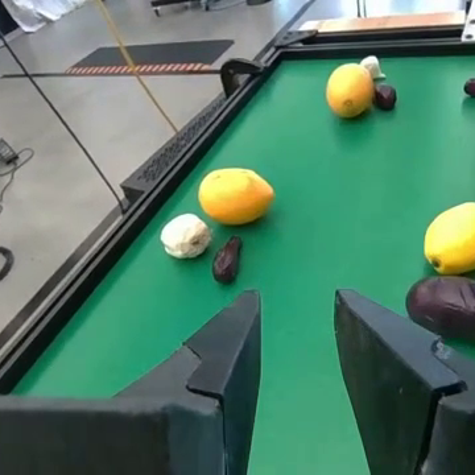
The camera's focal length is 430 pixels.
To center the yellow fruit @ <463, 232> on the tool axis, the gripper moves 14.6 cm right and 4.9 cm down.
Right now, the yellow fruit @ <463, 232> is 26.3 cm from the gripper tips.
